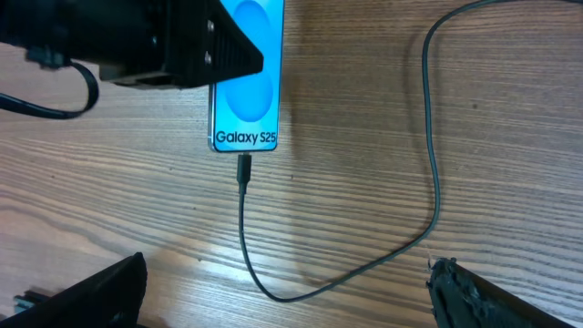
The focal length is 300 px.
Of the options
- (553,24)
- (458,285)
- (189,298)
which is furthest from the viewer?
(189,298)

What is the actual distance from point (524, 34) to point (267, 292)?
32.9 cm

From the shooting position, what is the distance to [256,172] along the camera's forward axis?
307 mm

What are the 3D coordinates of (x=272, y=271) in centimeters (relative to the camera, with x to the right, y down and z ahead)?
(-1.7, 11.4, 31.3)

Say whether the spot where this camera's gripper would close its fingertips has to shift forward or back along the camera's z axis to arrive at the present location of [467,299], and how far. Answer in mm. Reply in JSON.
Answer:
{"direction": "back", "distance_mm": 19}

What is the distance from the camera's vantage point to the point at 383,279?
27.9cm

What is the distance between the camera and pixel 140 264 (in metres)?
0.092

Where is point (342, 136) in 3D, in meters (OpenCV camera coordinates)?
(0.051, -0.025, 0.277)

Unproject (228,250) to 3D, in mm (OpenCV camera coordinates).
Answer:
(-67, 96, 327)

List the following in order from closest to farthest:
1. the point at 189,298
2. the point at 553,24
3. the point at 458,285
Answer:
the point at 458,285
the point at 553,24
the point at 189,298

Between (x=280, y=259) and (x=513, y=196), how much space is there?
218 mm

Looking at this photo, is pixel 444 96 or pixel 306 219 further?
pixel 306 219

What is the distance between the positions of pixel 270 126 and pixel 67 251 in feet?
1.199

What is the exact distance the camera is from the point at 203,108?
1.045 ft

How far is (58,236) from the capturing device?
409 mm

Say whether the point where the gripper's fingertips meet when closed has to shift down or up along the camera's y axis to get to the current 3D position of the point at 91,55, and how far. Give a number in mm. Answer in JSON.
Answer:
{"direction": "up", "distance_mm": 88}

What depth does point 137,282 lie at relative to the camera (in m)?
0.090

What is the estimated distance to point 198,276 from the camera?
1.125 feet

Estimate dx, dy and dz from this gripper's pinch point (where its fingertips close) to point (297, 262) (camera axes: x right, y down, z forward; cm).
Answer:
(0.9, 6.8, 20.9)

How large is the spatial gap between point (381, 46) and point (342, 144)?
3.64 inches

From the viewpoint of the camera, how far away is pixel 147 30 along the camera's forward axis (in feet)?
0.500

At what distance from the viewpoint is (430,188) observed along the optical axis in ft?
0.849

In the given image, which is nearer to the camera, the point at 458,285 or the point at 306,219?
the point at 458,285

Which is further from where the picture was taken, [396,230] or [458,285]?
[396,230]

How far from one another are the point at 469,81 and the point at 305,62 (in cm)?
14.1

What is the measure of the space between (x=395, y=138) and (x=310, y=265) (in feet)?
0.493

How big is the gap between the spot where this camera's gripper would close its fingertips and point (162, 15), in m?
0.138
